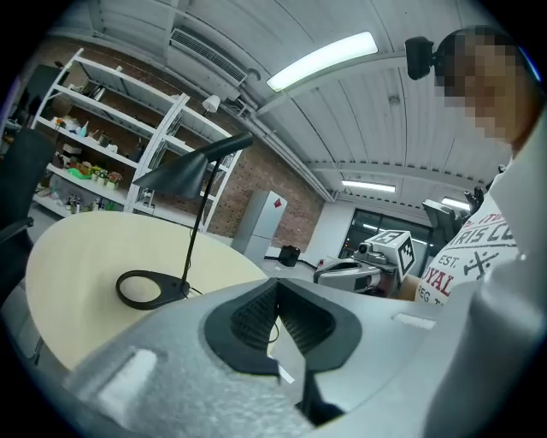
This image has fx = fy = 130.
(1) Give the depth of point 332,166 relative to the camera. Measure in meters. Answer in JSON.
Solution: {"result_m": 2.658}
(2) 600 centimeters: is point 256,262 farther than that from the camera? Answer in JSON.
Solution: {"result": false}
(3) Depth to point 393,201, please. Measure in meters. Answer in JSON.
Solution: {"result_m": 2.767}
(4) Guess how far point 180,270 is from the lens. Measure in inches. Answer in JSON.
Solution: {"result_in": 15.7}
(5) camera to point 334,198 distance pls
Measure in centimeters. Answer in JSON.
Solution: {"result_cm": 395.9}
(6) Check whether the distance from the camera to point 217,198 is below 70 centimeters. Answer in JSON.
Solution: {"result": false}
